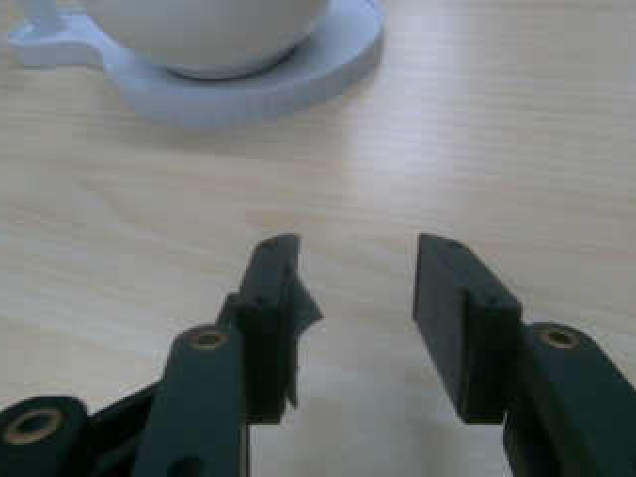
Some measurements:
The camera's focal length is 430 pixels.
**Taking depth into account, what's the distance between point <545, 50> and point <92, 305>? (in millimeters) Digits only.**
255

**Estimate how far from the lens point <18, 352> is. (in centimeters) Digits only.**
14.3

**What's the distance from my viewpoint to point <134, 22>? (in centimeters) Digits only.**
18.9

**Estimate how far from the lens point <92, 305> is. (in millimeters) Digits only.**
153

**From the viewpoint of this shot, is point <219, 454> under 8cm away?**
yes

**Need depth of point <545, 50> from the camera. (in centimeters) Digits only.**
23.6

